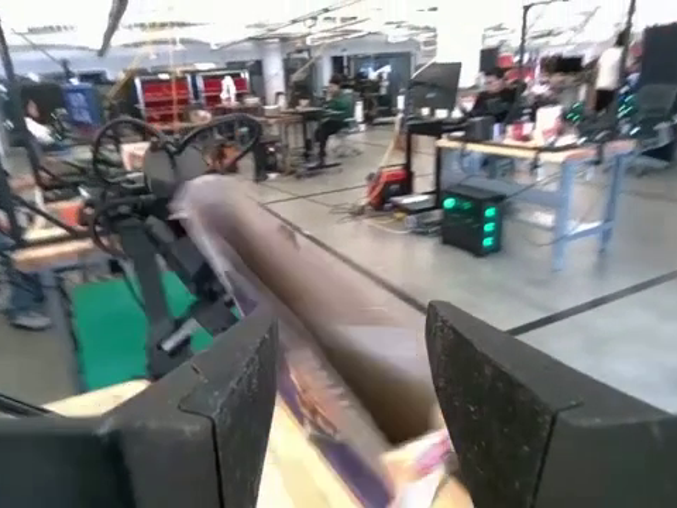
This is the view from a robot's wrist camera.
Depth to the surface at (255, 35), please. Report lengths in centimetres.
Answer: 533.0 centimetres
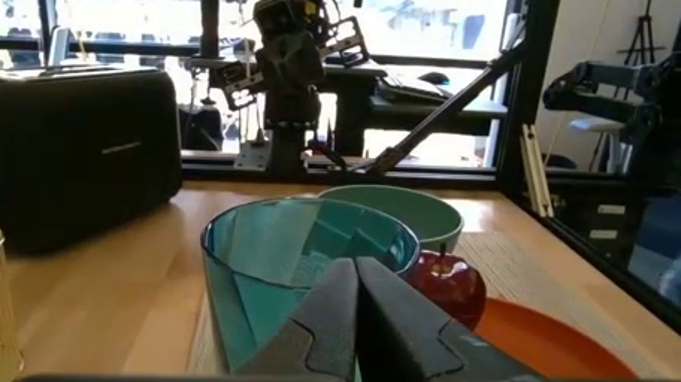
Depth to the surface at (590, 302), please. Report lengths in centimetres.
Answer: 49.9 centimetres
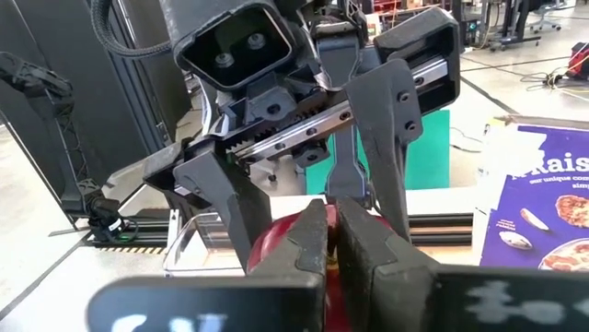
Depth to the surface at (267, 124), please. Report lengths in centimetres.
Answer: 16.0 centimetres
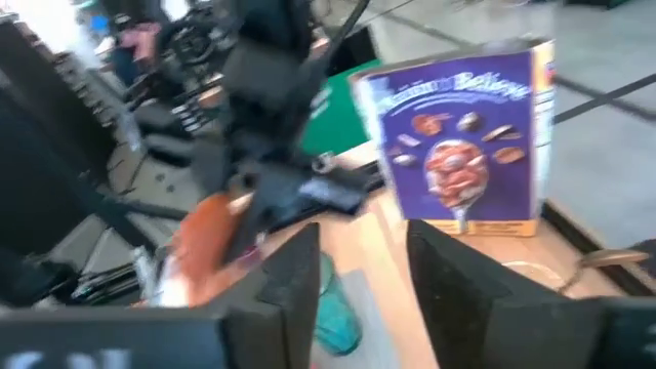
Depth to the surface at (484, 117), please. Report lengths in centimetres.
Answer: 41.0 centimetres
